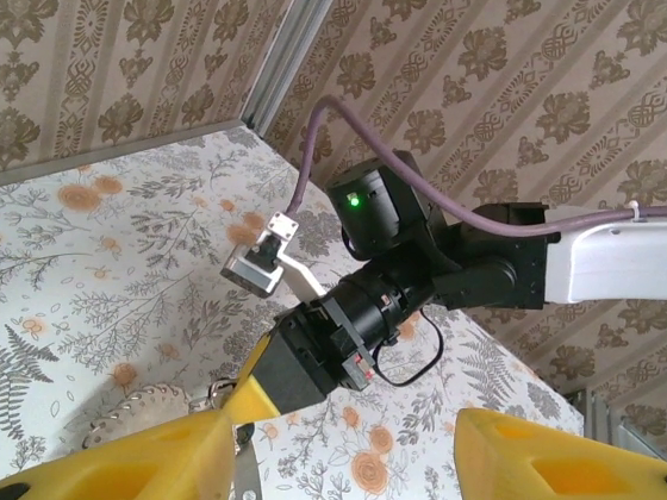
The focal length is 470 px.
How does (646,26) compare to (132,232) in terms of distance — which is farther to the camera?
(646,26)

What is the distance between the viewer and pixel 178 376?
40.5cm

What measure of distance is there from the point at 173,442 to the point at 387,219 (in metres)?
0.285

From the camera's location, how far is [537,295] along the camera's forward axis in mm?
321

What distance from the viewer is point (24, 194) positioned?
456 millimetres

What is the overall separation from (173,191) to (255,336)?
0.715ft

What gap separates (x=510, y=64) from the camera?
2.077 ft

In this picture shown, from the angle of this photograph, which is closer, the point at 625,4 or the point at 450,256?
the point at 450,256

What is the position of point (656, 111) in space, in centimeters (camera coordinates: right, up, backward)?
(40.7, 17.5, -57.9)

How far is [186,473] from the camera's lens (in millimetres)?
67

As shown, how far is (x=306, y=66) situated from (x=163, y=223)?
39.2 cm

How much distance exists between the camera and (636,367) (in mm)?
699

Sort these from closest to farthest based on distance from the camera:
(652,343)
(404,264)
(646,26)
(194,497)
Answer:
(194,497)
(404,264)
(646,26)
(652,343)

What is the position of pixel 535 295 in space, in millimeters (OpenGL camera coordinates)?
(141, -32, -322)

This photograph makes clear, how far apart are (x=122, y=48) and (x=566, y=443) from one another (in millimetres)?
566

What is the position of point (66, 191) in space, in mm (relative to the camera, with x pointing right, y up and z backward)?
(-280, 62, -486)

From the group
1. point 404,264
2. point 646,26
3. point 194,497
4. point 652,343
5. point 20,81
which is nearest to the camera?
point 194,497

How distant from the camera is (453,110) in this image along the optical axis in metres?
0.688

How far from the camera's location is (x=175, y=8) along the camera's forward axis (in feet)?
1.735

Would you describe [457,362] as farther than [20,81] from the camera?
Yes

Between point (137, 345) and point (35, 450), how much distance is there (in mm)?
112

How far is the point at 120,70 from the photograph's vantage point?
0.526 meters

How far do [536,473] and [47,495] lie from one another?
0.068 meters
